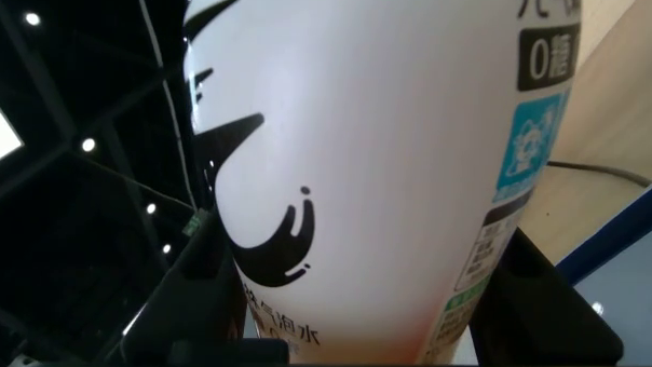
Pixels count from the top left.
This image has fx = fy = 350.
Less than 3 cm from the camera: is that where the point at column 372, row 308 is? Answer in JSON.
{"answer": false}
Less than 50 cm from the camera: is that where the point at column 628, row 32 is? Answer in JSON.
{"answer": true}
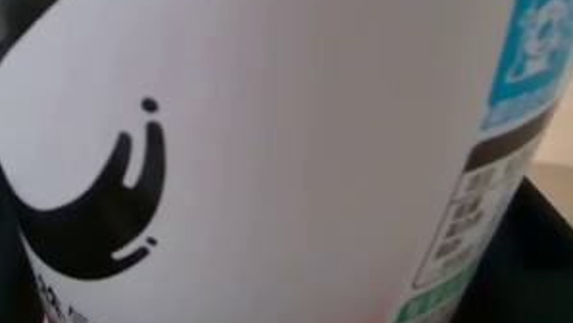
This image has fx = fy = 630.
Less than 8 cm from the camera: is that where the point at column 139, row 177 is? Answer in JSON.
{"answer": true}
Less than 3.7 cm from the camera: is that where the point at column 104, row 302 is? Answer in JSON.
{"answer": false}
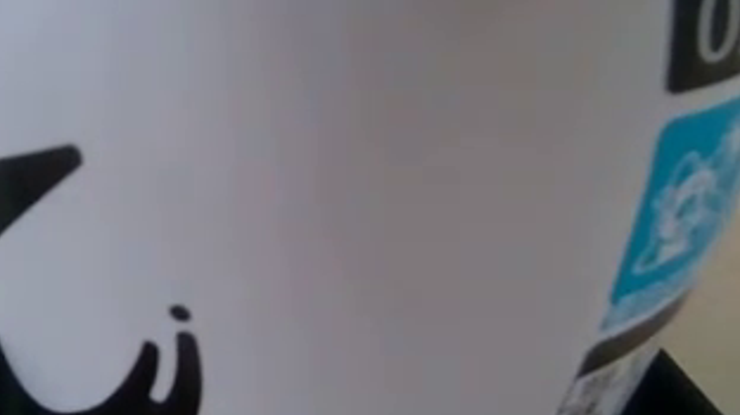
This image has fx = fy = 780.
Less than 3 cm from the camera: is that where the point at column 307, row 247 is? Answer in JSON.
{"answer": false}
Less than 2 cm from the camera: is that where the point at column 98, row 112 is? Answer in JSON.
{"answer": false}
